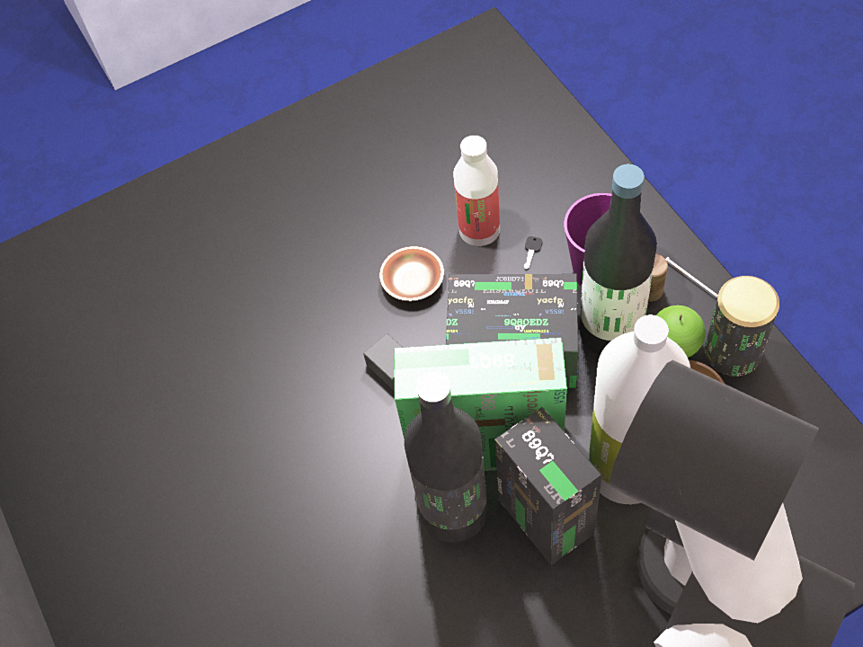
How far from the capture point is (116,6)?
2.48 metres

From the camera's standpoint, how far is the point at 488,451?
4.100 feet

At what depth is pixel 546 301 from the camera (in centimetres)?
130.1

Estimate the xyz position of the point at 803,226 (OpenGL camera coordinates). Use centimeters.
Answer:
(75.9, 19.9, -232.1)

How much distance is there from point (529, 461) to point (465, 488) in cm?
7.1

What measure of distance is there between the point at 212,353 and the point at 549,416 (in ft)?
1.55

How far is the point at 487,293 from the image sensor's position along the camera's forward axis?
4.305 ft

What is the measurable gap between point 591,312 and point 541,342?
0.521 feet

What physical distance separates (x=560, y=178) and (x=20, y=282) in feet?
2.36

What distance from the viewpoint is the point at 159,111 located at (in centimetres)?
261.8

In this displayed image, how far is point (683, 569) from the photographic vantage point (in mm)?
1145

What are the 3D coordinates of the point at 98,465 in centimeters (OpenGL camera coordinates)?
(-39.2, -16.7, -133.8)

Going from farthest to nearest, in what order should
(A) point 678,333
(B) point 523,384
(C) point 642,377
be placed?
(A) point 678,333, (B) point 523,384, (C) point 642,377

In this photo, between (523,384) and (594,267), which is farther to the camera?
(594,267)

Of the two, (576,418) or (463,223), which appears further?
(463,223)

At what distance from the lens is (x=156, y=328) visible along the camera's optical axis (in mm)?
1429

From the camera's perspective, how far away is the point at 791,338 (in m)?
2.19
